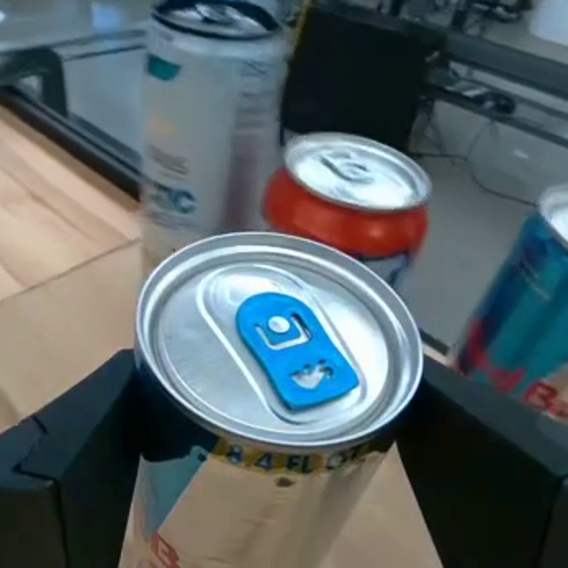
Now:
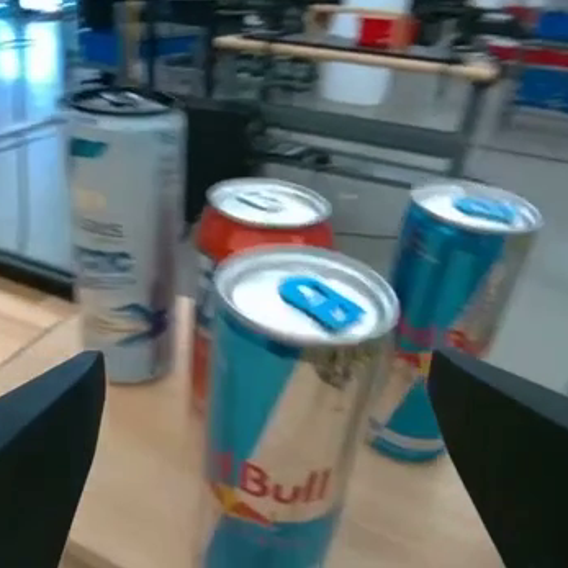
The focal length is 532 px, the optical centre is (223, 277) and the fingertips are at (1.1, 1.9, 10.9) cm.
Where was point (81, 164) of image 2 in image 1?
[152, 85]
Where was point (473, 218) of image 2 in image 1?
out of view
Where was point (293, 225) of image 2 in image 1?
[377, 207]
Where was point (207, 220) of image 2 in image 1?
[275, 178]
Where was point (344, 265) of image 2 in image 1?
[375, 290]
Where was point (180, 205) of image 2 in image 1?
[271, 148]
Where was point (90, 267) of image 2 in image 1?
[154, 200]
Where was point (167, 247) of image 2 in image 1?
[241, 195]
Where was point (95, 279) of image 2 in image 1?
[156, 213]
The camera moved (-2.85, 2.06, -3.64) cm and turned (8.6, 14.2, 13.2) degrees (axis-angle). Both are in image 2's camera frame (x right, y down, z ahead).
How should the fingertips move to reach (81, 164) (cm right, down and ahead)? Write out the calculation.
Match in image 1: (152, 85)
Lens distortion: small
Without the rotation = (152, 85) rotated by (-8.6, -14.2, -13.2) degrees = (-19, 197)
Disparity in x = -19 − 81 = -100 px
Pixels from centre = -19 − 223 = -242 px
Depth = (focal length × move right − pixels from centre × move ahead) ÷ disparity = (532 × (-2.85) − (-242) × (-3.64)) ÷ (-100) = (-1516.2 − 880.88) ÷ (-100) = -2397.08 ÷ (-100) = 24.0 cm
Right of the camera = (x − centre x) × depth ÷ focal length = (81 − 223) × 24.0 ÷ 532 = -6.4 cm
Down from the camera = (y − centre y) × depth ÷ focal length = (164 − 277) × 24.0 ÷ 532 = -5.1 cm
From the fingertips = (right, down, depth) − fingertips = (-6.4, -5.1, 24.0) − (1.1, 1.9, 10.9) = (-7.5, -7.0, 13.1) cm
Between the fingers? no
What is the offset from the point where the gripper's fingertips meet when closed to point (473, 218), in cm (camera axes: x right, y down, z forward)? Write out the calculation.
Match in image 1: out of view, so can't triangulate
Estimated depth ≈ 21.9 cm
Right of the camera = (x − centre x) × depth ÷ focal length = (473 − 223) × 21.9 ÷ 532 = 10.3 cm
Down from the camera = (y − centre y) × depth ÷ focal length = (218 − 277) × 21.9 ÷ 532 = -2.4 cm
From the fingertips = (right, down, depth) − fingertips = (10.3, -2.4, 21.9) − (1.1, 1.9, 10.9) = (9.2, -4.3, 11.0) cm
Between the fingers? no
